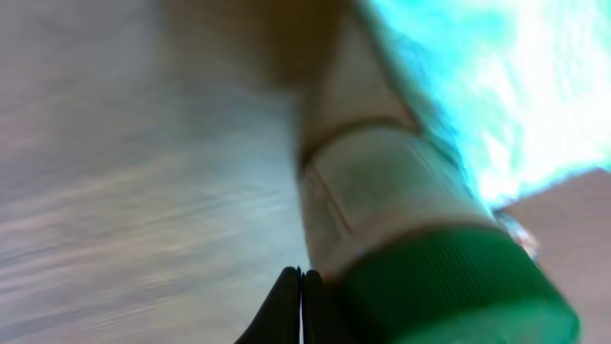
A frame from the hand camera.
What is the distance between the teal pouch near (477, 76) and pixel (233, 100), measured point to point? 3.5 inches
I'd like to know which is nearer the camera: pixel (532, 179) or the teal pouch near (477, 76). the teal pouch near (477, 76)
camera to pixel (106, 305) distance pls 7.0 inches
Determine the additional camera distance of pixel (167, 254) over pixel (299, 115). 1.4 inches
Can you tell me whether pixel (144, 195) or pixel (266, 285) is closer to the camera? pixel (144, 195)
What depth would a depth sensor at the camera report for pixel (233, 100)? 4.6 inches
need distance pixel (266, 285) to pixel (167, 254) 2.4 inches
